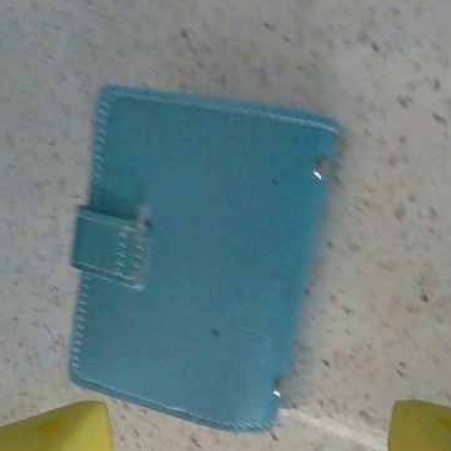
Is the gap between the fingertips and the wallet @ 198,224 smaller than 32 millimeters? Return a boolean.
False

